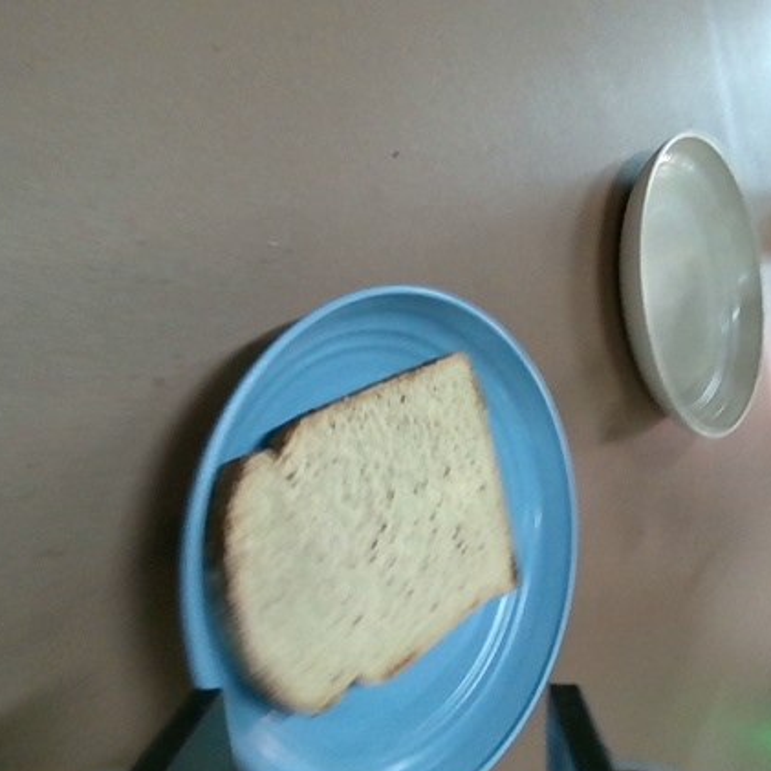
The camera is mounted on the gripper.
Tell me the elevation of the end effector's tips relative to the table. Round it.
~10 cm
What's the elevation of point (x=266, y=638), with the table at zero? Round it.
~2 cm
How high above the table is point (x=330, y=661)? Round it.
~2 cm
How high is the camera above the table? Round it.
~22 cm
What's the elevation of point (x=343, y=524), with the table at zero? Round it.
~2 cm
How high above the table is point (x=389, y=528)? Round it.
~2 cm
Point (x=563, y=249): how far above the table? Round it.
~0 cm
